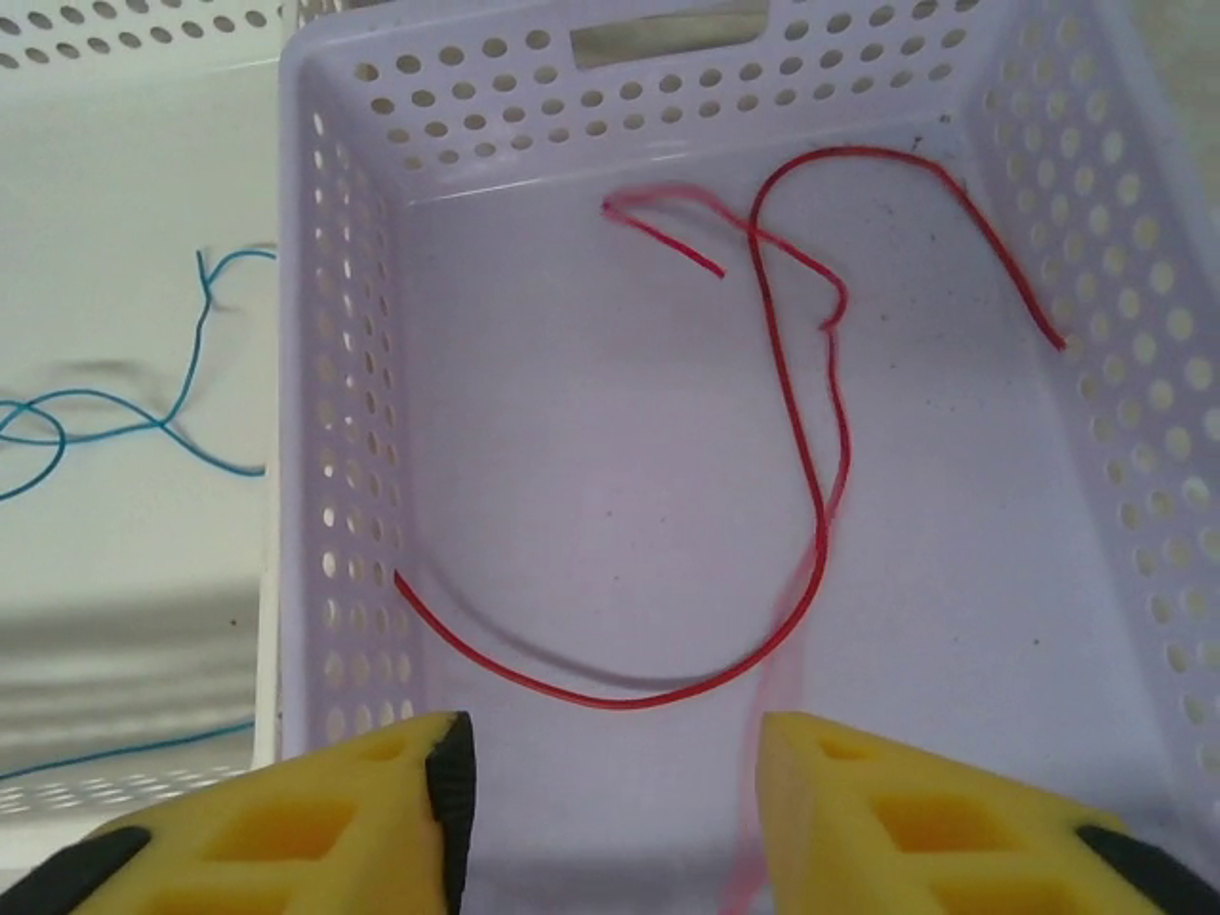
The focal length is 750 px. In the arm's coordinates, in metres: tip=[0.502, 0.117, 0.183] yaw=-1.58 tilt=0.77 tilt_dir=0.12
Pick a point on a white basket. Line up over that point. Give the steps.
White basket: at (138, 105)
Where the gripper would land: (673, 724)
Offset right in the image ≈ -0.239 m
Offset up in the image ≈ 0.272 m
Image right, in the arm's axes = (cos(yaw), sin(yaw)) = (cos(-1.58), sin(-1.58)) = (-0.009, -1.000)
Image up, in the arm's axes = (-sin(yaw), cos(yaw)) = (1.000, -0.009)
Move = offset right × image right + offset up × image up = -0.239 × (-0.009, -1.000) + 0.272 × (1.000, -0.009) = (0.274, 0.237) m
Goal = tip + move = (0.502, 0.117) + (0.274, 0.237) = (0.776, 0.354) m
Length of the move = √(0.274² + 0.237²) = 0.362 m
Lined up before the move (within 0.02 m)? 0.362 ≥ 0.02, so no
